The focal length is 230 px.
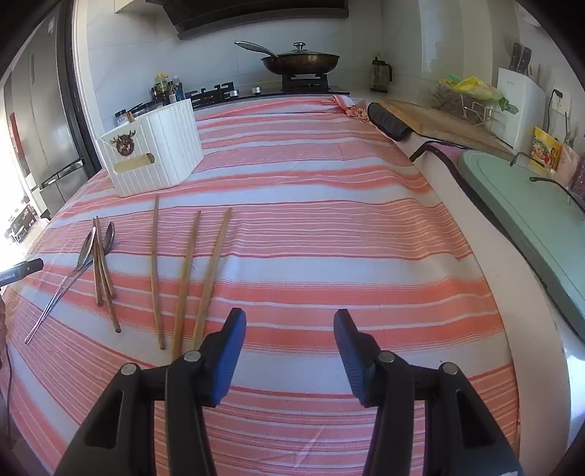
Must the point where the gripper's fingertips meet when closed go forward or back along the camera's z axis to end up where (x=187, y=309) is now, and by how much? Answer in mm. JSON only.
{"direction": "forward", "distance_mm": 30}

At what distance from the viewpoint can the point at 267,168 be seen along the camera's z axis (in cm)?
30.7

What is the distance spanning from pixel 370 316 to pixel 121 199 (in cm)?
42.0

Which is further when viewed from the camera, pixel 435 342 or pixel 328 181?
pixel 328 181

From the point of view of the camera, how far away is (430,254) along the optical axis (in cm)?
16.8

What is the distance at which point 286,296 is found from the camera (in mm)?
162

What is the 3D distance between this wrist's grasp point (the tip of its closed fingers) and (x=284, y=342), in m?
0.02

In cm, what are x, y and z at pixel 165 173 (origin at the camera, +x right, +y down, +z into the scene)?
(-18.8, -12.1, 29.1)

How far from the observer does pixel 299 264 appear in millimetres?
181

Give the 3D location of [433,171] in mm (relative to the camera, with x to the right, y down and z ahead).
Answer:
(177, -100, 221)

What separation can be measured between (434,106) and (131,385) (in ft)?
2.99

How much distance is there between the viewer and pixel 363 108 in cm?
52.2

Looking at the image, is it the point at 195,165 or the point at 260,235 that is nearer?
the point at 260,235

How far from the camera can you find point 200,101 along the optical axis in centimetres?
75.0

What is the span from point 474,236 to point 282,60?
0.84 meters

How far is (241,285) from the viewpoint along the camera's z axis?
0.17 meters

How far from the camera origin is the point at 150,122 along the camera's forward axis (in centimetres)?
23.0

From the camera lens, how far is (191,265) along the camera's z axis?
19.0 cm

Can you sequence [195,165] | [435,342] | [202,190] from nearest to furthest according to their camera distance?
[435,342], [202,190], [195,165]

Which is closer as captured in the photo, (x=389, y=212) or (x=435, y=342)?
(x=435, y=342)

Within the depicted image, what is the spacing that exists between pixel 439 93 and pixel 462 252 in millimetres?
663

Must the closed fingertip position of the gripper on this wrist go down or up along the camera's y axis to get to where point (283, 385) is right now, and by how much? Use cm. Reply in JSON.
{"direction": "down", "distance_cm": 4.2}

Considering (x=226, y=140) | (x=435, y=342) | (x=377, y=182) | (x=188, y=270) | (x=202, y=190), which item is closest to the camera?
(x=435, y=342)

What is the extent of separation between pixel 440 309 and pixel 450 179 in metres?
0.14

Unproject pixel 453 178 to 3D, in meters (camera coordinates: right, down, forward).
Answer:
(0.167, -0.075, 0.172)

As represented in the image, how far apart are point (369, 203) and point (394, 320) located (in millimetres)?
137

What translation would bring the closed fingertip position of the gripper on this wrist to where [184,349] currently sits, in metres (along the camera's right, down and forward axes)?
(-0.074, 0.031, 0.006)
